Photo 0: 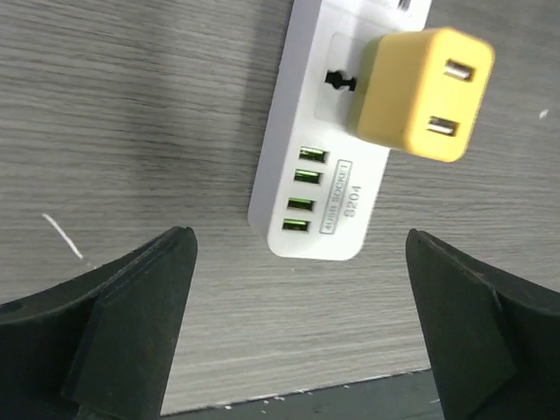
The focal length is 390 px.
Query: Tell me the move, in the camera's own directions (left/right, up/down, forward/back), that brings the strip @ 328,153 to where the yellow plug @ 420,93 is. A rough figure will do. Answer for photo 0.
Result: 27 mm right / 14 mm up / 42 mm back.
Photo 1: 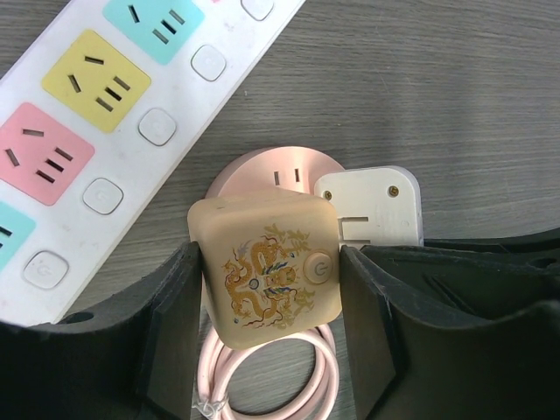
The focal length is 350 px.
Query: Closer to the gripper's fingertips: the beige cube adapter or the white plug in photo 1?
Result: The beige cube adapter.
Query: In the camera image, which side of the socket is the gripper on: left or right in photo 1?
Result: Right.
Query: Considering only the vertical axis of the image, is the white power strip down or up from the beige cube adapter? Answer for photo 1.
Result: Up.
